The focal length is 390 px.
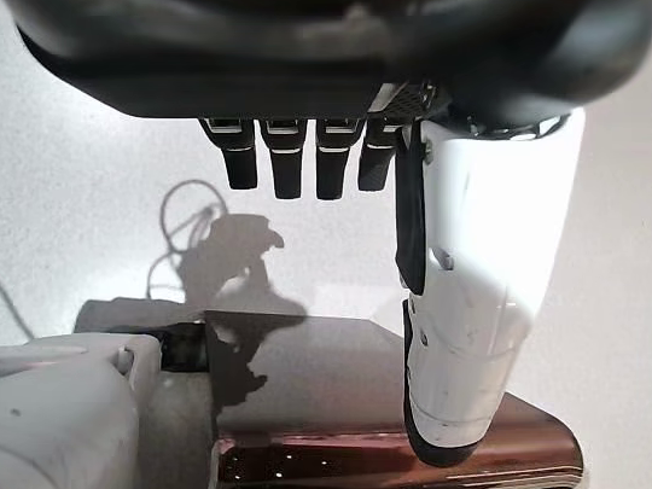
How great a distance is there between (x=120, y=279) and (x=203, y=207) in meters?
0.15

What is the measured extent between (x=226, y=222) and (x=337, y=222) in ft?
0.57

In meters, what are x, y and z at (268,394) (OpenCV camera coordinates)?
(-0.041, 0.105, 0.282)

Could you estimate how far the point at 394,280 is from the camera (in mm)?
638

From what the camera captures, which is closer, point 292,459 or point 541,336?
point 292,459

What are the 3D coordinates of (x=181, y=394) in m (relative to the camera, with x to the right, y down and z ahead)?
(-0.189, 0.195, 0.520)

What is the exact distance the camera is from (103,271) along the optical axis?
1.669ft

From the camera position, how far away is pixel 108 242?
0.52m

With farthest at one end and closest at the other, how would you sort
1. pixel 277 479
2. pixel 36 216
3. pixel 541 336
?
pixel 541 336
pixel 36 216
pixel 277 479

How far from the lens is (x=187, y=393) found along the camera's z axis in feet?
1.71

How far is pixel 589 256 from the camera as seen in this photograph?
768mm

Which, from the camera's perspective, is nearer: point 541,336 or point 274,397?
point 274,397

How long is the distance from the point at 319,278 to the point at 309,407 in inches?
13.48

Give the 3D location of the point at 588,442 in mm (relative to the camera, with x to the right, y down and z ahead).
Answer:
(458, 345, 719)

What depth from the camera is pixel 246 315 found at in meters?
0.55

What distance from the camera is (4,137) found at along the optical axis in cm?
49.2

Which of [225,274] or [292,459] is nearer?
[292,459]

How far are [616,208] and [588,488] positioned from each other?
515 millimetres

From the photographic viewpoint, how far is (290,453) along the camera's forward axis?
224 mm

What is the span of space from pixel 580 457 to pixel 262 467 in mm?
222

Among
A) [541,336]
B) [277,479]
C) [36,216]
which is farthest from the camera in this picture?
[541,336]

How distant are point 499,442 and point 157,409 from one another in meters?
0.42

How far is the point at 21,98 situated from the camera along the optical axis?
1.649ft
